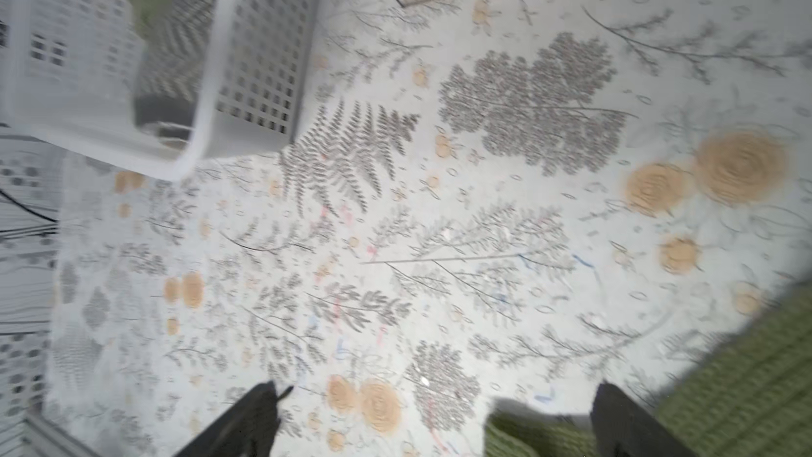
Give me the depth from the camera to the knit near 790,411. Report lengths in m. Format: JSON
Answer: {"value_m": 0.158}
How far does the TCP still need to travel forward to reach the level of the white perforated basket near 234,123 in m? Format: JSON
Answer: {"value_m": 0.179}
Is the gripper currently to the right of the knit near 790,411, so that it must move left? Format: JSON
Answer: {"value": false}
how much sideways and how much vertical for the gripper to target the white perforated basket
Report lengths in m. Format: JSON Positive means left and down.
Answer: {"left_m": 0.148, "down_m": -0.036}
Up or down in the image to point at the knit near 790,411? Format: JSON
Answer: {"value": "down"}
